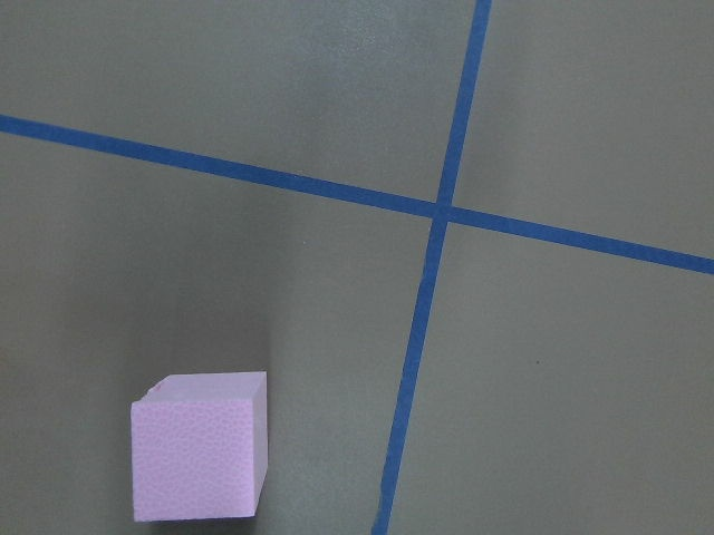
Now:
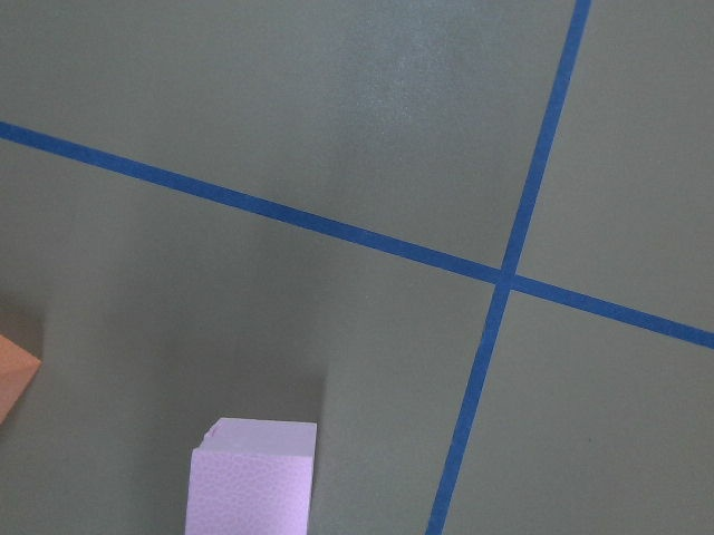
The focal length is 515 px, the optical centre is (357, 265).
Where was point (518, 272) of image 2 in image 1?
[453, 204]
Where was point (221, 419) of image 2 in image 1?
[169, 376]
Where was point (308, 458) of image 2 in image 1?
[248, 400]
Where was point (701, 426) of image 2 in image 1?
[646, 339]
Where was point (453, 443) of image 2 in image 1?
[403, 378]
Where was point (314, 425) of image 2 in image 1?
[263, 373]
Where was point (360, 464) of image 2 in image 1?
[314, 407]
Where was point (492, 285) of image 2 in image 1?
[429, 219]
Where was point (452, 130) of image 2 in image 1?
[375, 65]
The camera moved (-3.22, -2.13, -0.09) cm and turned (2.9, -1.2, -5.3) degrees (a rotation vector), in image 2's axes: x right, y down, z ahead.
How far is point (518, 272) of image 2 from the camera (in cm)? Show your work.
Match in image 1: (453, 204)
Lens distortion: small
With the camera's turn undone = (453, 204) rotated by (-2.9, 1.2, 5.3) degrees = (468, 240)
Shift in x = 468 - 518 = -50 px
Pixels from centre = 468 - 357 = 111 px
Depth = (focal length * move right - pixels from centre * move ahead) / shift = (515 * (-3.22) - 111 * (-0.09)) / (-50) = (-1658.3 - (-9.99)) / (-50) = -1648.31 / (-50) = 33.0 cm
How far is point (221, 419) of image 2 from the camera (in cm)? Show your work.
Match in image 1: (169, 376)
Lens distortion: small
With the camera's turn undone = (169, 376) rotated by (-2.9, 1.2, 5.3) degrees = (168, 385)
Shift in x = 168 - 221 = -53 px
Pixels from centre = 168 - 357 = -189 px
Depth = (focal length * move right - pixels from centre * move ahead) / shift = (515 * (-3.22) - (-189) * (-0.09)) / (-53) = (-1658.3 - 17.01) / (-53) = -1675.31 / (-53) = 31.6 cm
